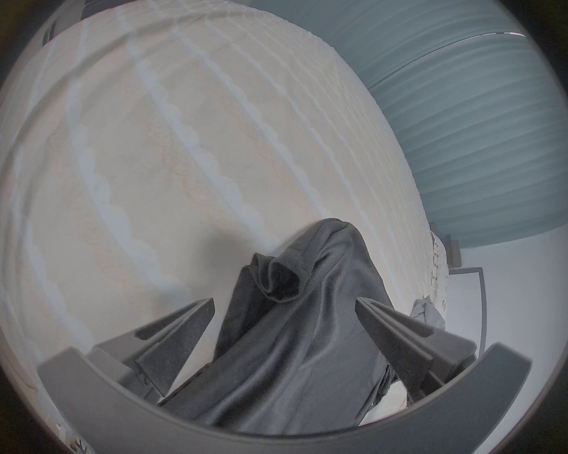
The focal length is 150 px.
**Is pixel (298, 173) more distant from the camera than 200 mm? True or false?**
False

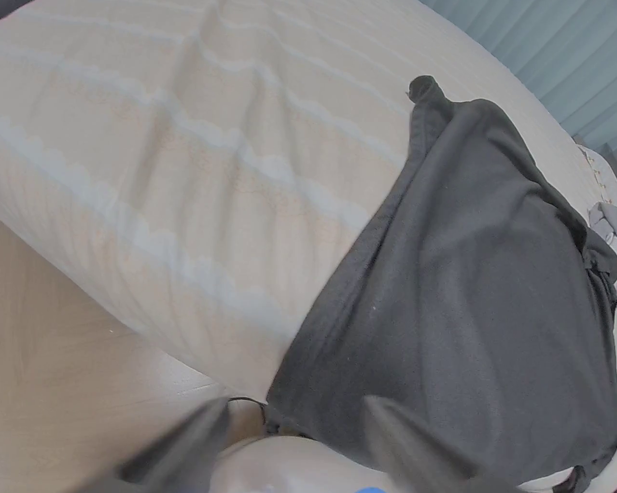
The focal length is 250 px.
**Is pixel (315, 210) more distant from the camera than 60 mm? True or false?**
True

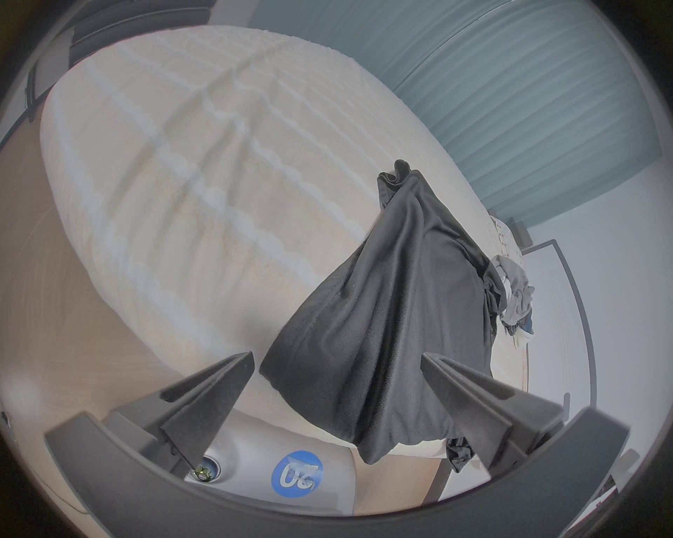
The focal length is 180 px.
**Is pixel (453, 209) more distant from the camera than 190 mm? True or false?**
True

